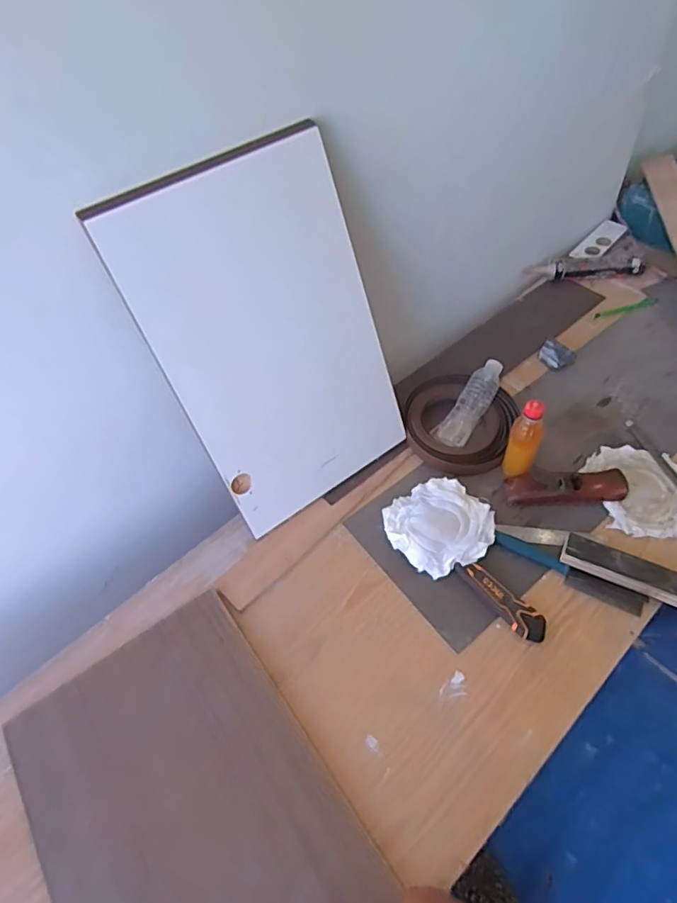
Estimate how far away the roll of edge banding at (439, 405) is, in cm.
104.1
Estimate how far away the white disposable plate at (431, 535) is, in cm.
91.1
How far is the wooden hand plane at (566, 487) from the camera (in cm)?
94.1
